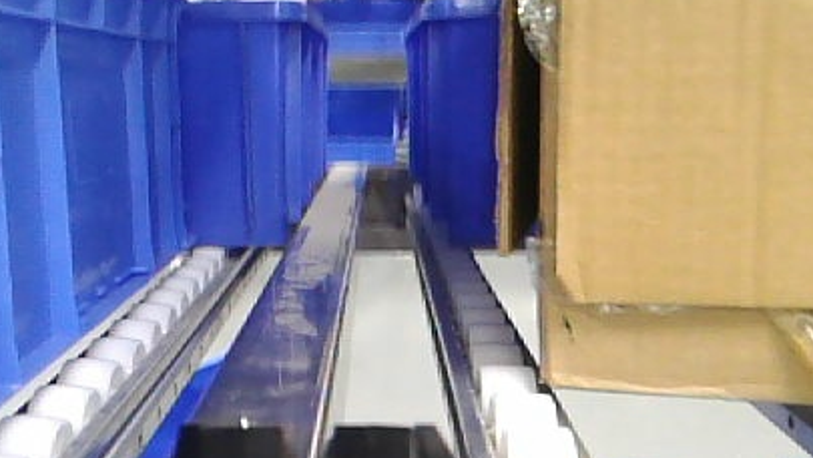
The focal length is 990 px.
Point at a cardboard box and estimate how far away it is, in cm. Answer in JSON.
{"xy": [745, 95], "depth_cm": 34.0}
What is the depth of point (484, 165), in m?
0.685
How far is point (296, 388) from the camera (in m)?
0.323
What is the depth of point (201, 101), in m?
0.675
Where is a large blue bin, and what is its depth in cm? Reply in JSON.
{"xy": [251, 59], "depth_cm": 67.3}
